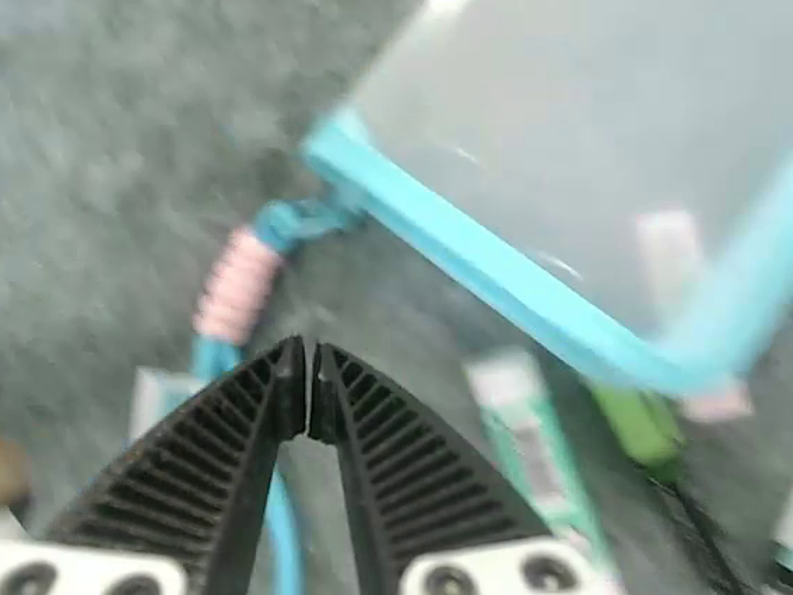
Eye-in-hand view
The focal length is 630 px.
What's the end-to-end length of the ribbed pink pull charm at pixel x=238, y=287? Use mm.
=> 33 mm
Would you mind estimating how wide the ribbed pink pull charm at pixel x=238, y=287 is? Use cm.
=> 1.8 cm
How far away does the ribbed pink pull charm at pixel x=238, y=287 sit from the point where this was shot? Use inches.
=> 7.6 in
